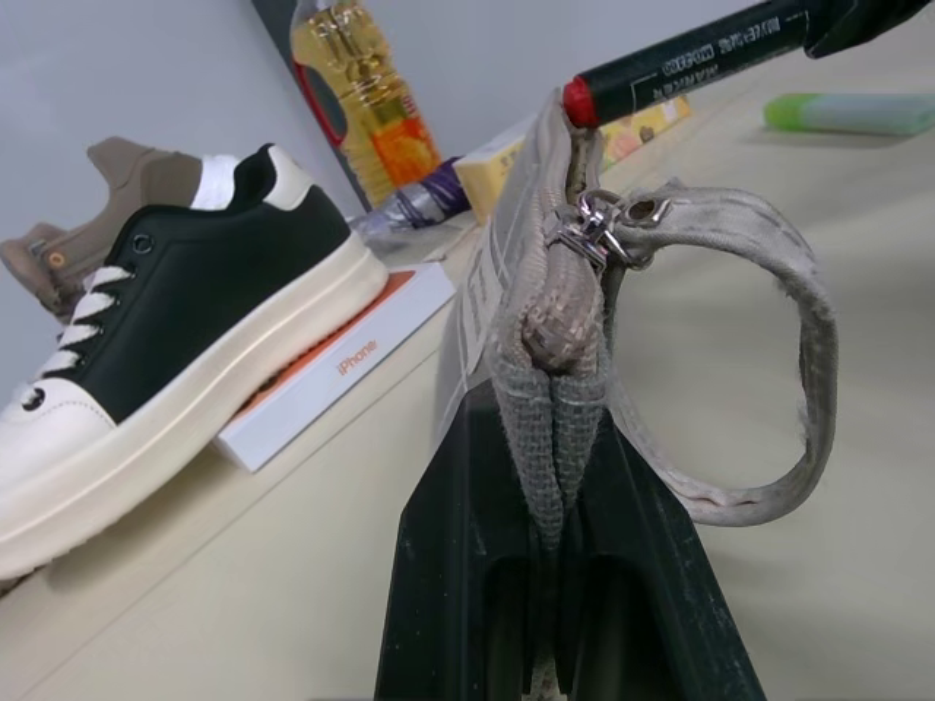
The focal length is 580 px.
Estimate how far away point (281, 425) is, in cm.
31.6
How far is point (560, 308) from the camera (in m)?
0.063
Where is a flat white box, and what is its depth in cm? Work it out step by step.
Pixel: (329, 358)
Opposite edges: (232, 459), (442, 267)
Size in pixels = √((442 − 232)² + (459 − 267)²) = 285 px
Actual size ≈ 17.7 cm
Depth = focal length × actual size ÷ size in pixels = 580 × 17.7 ÷ 285 = 36.0 cm
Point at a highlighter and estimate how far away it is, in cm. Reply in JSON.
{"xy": [855, 111], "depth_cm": 32.6}
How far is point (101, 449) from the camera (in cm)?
26.4
